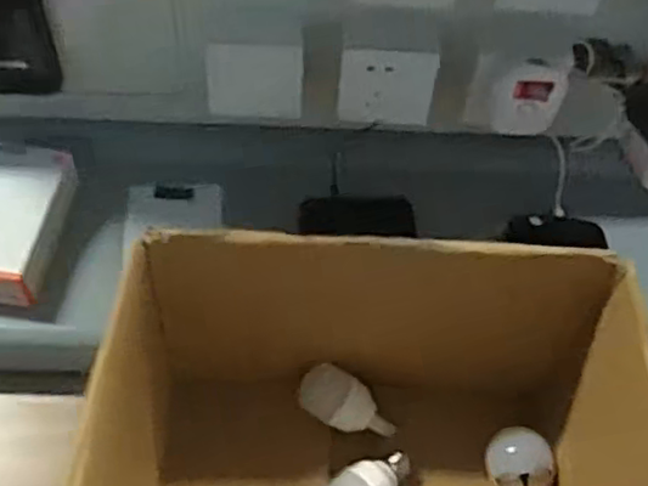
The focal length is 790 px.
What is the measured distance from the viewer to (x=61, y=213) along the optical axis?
79.9cm

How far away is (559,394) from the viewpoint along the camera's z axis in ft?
2.341

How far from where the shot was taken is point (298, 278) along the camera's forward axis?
32.65 inches

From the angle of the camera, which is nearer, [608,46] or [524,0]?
[524,0]

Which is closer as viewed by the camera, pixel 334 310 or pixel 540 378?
pixel 540 378

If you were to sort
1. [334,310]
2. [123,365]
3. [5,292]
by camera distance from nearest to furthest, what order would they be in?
[123,365] < [5,292] < [334,310]

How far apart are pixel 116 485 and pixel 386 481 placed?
0.775ft

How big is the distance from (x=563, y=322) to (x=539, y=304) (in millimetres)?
27

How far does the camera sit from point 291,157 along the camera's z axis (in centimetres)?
83.3

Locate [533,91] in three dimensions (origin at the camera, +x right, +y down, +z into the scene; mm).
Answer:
(184, -133, 698)

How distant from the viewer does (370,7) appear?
677mm

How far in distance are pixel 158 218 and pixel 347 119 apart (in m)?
0.225

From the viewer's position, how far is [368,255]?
79.7 cm

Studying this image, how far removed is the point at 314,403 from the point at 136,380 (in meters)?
0.179

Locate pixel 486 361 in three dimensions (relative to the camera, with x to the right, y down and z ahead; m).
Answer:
(0.158, 0.115, 0.758)

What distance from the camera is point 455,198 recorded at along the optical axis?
31.79 inches

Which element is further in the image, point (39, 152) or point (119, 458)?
point (39, 152)

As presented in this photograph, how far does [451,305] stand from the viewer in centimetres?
76.7

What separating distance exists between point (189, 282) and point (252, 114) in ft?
0.655

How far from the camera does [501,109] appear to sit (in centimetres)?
71.4

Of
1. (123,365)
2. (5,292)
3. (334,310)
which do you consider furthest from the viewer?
(334,310)

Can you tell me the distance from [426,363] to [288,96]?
0.980ft

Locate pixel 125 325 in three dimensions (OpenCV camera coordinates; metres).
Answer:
(-0.142, 0.059, 0.562)
